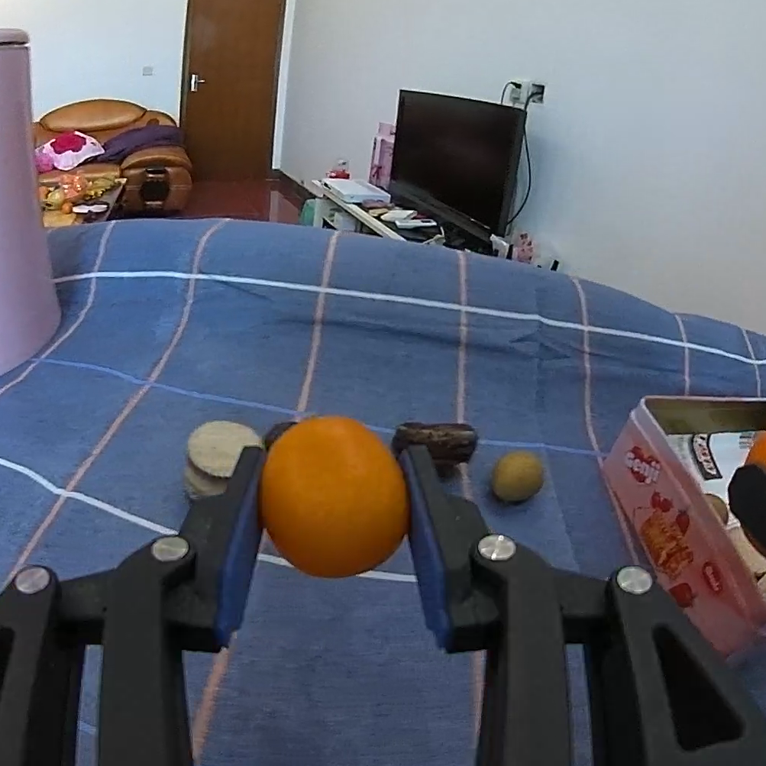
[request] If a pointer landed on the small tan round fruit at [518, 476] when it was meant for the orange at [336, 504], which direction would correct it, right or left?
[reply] left
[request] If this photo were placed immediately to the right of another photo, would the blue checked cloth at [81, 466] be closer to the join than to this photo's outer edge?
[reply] yes
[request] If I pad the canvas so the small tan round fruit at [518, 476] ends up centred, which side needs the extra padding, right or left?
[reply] right
